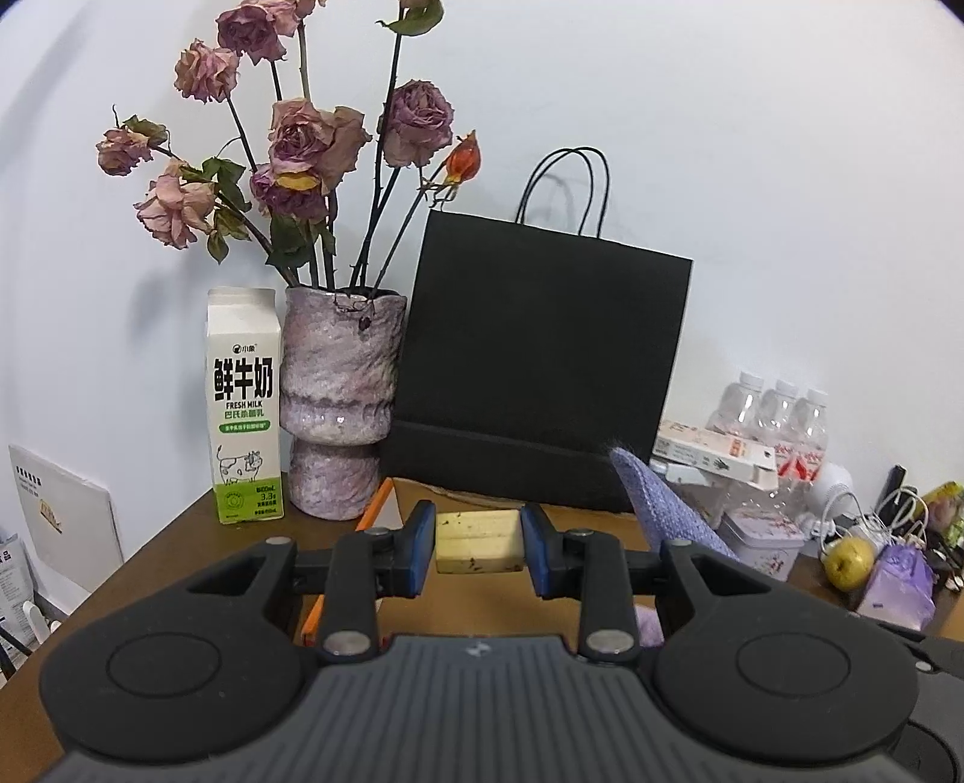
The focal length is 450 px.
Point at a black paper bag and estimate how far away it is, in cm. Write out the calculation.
Position in the image: (536, 367)
Opposite edges: (509, 498), (562, 232)
Span in the image = √((562 − 509)² + (498 − 232)²) = 271 px
Actual span ≈ 25.2 cm
Depth = focal length × actual span / span in the image = 450 × 25.2 / 271 = 41.8 cm
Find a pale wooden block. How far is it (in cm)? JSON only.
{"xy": [479, 541], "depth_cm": 13.5}
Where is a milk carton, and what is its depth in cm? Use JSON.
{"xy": [244, 409], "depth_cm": 37.8}
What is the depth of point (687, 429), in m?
0.472
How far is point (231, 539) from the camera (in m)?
0.375
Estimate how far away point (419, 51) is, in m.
0.420
